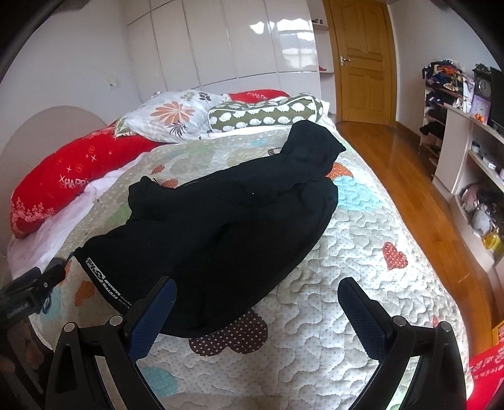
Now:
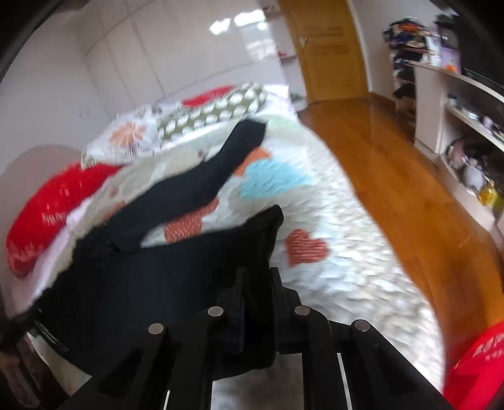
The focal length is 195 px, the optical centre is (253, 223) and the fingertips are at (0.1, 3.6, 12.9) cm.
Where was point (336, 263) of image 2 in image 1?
[412, 270]
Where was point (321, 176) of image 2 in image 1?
[387, 201]
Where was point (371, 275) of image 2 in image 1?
[428, 282]
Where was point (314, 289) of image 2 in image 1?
[404, 287]
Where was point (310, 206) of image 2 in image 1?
[390, 225]
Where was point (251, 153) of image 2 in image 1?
[333, 167]
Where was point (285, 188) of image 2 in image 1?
[370, 206]
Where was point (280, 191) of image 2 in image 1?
[367, 208]
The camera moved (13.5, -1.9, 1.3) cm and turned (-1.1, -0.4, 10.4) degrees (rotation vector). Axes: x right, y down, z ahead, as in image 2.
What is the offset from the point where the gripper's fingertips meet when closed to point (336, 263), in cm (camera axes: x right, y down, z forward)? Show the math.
Same point in image 1: (412, 270)
Lens distortion: too large to triangulate
Estimated depth ≈ 17.0 cm
Right of the camera ≈ 7.9 cm
Down from the camera ≈ 3.7 cm
Offset = (right, down, depth) − fingertips = (7.9, 3.7, 17.0) − (0.1, 3.6, 12.9) = (7.8, 0.1, 4.1) cm
Between the fingers? no
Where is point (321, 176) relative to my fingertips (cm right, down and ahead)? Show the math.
Same point in image 1: (387, 201)
Lens distortion: too large to triangulate
Estimated depth ≈ 27.6 cm
Right of the camera ≈ 10.3 cm
Down from the camera ≈ -7.1 cm
Offset = (right, down, depth) − fingertips = (10.3, -7.1, 27.6) − (0.1, 3.6, 12.9) = (10.2, -10.7, 14.7) cm
Between the fingers? no
